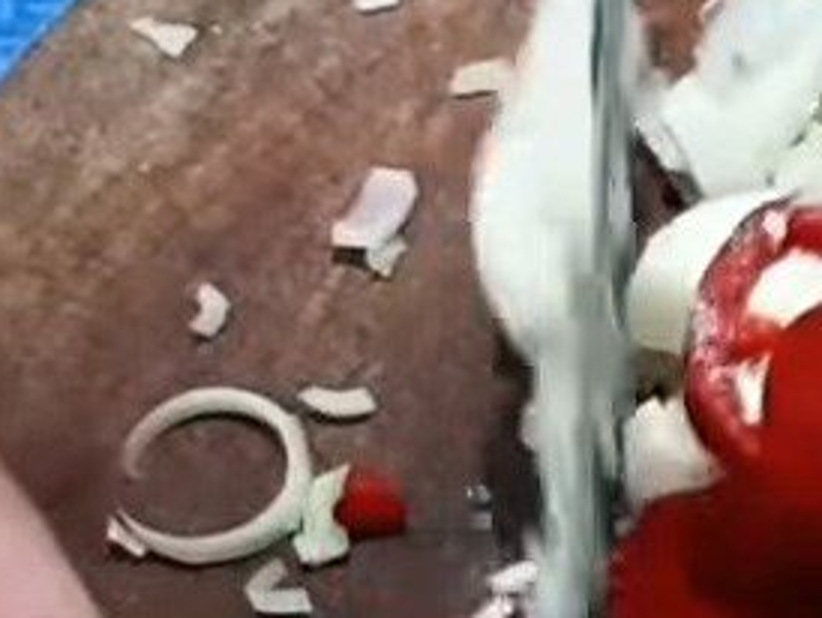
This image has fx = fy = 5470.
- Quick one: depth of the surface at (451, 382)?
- 43.2 centimetres
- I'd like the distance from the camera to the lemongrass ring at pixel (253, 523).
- 42.8 centimetres
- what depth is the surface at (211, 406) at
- 43.0 centimetres
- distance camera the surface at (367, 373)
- 43.2 centimetres
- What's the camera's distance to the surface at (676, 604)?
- 41.2 centimetres
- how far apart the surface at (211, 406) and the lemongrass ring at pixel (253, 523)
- 1.0 centimetres
